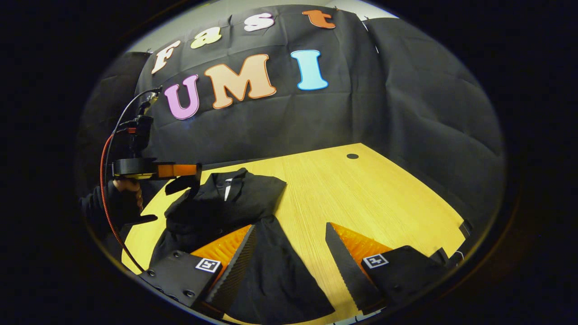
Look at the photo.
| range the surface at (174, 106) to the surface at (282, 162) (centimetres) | 84.9 |
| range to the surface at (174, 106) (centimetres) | 66.0 |
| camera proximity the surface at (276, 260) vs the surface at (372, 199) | surface at (276, 260) |
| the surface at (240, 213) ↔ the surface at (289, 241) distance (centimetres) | 15.7 |
